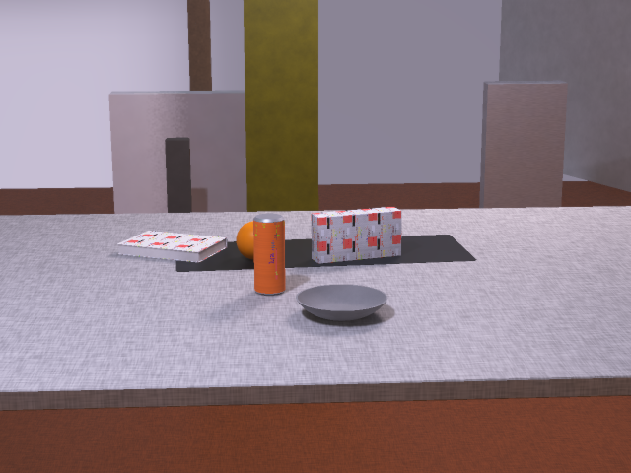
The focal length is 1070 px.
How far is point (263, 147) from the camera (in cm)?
361.3
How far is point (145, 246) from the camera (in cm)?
207.0
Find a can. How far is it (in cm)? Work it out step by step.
Location: (269, 253)
Edge pixels: (269, 214), (269, 295)
Apparent size = 295 - 214 = 81 px
Physical size ≈ 13.9 cm
Distance = focal length * physical size / apparent size = 1070 * 13.9 / 81 = 183.6 cm
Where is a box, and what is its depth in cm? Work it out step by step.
Location: (356, 235)
Edge pixels: (312, 238), (400, 231)
Apparent size = sqrt((400 - 312)^2 + (238 - 231)^2) = 88 px
Physical size ≈ 17.6 cm
Distance = focal length * physical size / apparent size = 1070 * 17.6 / 88 = 214.0 cm
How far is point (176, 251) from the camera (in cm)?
204.8
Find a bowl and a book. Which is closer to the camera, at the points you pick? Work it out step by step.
Bowl: pixel (341, 301), depth ≈ 176.9 cm
Book: pixel (173, 246), depth ≈ 206.9 cm
Comparison: 176.9 < 206.9
Answer: bowl
